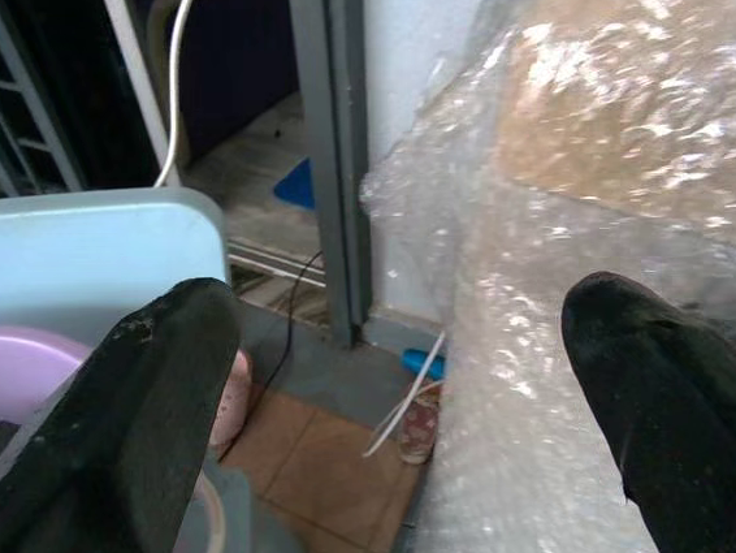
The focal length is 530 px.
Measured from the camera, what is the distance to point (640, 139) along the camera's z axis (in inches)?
4.84

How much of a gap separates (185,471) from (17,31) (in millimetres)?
1221

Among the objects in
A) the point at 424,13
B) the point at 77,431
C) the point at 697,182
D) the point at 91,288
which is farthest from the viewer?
the point at 424,13

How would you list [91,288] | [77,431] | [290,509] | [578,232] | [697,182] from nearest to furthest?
[77,431] → [697,182] → [578,232] → [91,288] → [290,509]

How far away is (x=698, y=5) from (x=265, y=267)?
46.71 inches

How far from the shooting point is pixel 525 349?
6.64 inches

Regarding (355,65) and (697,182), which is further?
(355,65)

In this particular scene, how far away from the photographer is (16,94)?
3.641 ft

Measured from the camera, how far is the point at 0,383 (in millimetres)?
393

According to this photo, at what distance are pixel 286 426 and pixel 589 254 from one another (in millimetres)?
904

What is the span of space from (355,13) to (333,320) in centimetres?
56.6

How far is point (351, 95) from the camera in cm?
76.5

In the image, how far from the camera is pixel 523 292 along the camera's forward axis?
162 mm

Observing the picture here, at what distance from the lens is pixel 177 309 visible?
3.25 inches

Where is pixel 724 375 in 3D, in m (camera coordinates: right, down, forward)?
(0.044, 0.012, 0.065)

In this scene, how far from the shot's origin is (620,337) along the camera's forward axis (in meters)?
0.081

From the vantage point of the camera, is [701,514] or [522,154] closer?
[701,514]

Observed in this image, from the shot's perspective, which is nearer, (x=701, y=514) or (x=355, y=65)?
(x=701, y=514)

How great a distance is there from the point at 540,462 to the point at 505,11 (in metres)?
0.145

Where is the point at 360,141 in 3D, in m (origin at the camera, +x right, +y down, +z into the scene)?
(-0.011, -0.211, 0.825)

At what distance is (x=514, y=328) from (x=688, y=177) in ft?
0.226

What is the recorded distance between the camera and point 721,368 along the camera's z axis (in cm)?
6.6

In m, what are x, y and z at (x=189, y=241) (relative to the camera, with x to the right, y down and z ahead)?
(-0.134, -0.026, 0.399)
